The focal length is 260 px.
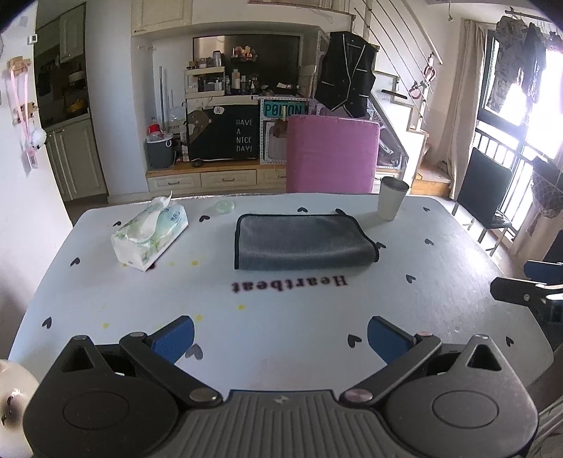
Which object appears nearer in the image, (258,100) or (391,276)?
(391,276)

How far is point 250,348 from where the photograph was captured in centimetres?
38.6

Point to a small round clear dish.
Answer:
(224, 206)

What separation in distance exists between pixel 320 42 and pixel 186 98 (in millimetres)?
1137

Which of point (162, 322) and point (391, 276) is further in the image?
point (391, 276)

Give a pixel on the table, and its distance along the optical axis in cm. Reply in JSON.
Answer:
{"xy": [105, 292], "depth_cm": 43.8}

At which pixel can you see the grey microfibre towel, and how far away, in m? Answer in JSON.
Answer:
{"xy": [302, 243], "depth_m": 0.565}

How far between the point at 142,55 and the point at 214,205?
6.506 feet

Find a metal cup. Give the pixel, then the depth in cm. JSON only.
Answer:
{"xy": [391, 198], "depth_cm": 63.2}

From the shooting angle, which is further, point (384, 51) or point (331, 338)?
point (384, 51)

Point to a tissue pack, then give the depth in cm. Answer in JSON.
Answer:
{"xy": [149, 234], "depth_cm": 48.6}

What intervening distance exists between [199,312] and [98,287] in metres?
0.239

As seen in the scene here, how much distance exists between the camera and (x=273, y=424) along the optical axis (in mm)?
52

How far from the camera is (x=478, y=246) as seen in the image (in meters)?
0.626

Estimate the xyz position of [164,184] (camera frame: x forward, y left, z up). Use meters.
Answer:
(2.093, 1.019, 0.638)

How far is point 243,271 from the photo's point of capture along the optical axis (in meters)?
0.509

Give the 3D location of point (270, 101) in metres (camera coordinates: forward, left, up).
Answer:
(1.782, 0.074, 1.203)

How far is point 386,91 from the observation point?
174.4cm

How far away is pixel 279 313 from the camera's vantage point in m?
0.439

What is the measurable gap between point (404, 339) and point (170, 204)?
59.0 cm

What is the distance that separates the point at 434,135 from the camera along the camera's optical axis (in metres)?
2.498

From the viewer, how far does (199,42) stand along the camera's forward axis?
1649 millimetres
